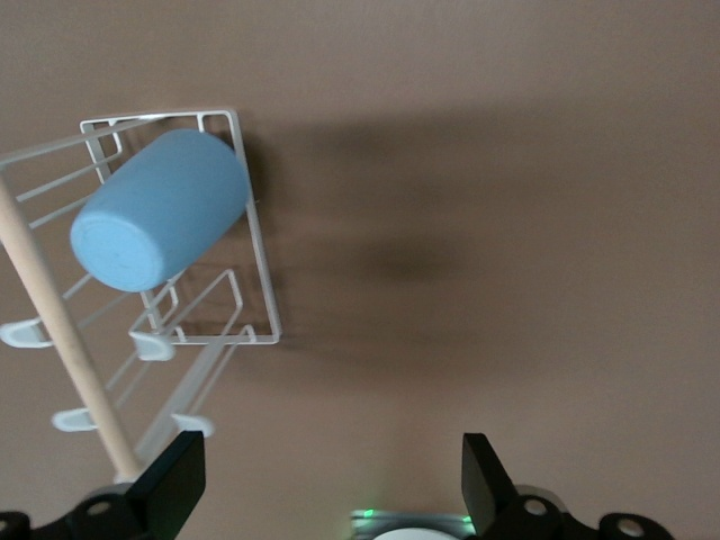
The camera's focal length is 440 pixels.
> need distance the light-blue cup near [158, 224] to the spot at [278, 181]
In mm, please.
Just about 140mm.
> Let me know the depth of the light-blue cup near [158, 224]. In mm, please.
Somewhere near 247mm.
> At what distance from the camera does the spot at [268, 276] appear? In mm, please.
418mm or so.
> What's the depth to the spot at [25, 253]? In mm, please.
Estimated at 231mm.
> Please report the distance between the lens and the spot at [278, 181]. In mm, please.
Close to 370mm.
> The spot at [268, 276] from the spot at [78, 51], distance? In mm, please.
Estimated: 234mm.
